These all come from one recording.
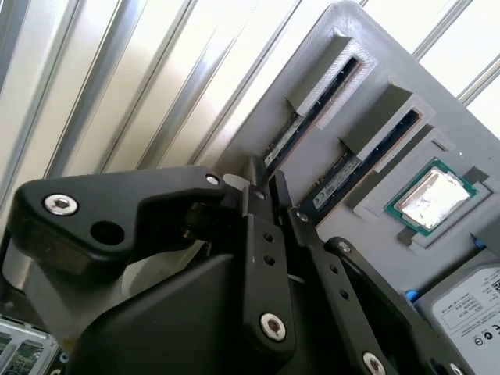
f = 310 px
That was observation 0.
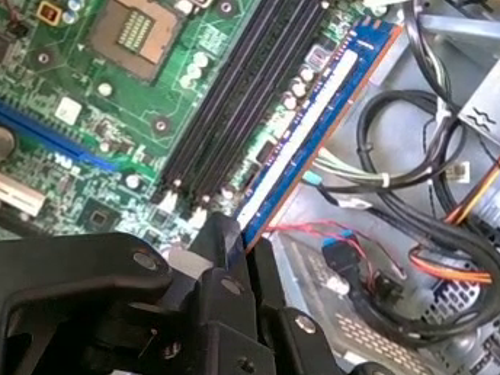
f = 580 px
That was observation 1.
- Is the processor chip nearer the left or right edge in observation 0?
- Right.
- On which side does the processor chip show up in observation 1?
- Left.
